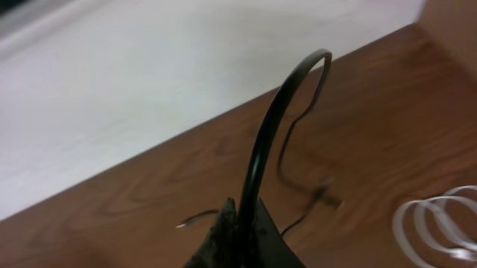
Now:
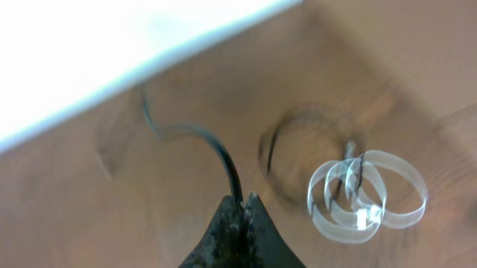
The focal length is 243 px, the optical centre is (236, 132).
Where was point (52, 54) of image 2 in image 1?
[200, 80]
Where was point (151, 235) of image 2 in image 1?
hidden
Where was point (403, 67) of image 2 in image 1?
out of view
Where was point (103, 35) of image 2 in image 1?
[234, 65]
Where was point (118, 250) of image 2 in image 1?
hidden
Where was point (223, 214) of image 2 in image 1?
on the gripper
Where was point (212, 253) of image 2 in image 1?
on the gripper
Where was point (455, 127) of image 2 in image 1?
out of view
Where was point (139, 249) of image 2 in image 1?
hidden
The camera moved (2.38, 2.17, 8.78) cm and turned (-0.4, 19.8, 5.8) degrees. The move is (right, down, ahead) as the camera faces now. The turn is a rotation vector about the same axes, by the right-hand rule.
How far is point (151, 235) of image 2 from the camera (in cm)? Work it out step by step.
Same point in image 1: hidden, so can't triangulate
Depth ≈ 39.7 cm
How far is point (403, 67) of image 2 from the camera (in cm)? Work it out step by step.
Same point in image 1: out of view, so can't triangulate
Depth ≈ 49.5 cm
